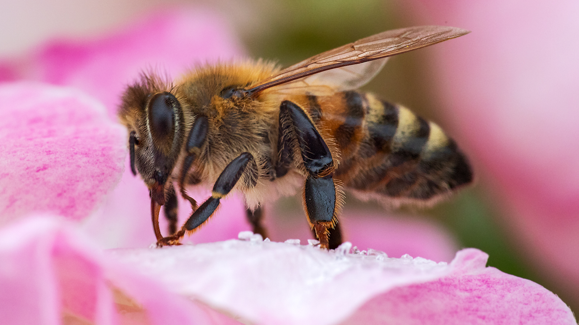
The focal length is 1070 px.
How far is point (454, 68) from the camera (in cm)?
4.6
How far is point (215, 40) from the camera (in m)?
0.051
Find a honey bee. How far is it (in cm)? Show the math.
Location: (290, 136)
Edges: (129, 143), (441, 130)
Size in the image = sqrt((441 - 129)^2 + (143 - 130)^2) = 312 px
Actual size ≈ 1.1 cm
Distance from the camera = focal length * actual size / size in the image = 1070 * 1.1 / 312 = 3.8 cm
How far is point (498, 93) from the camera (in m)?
0.044
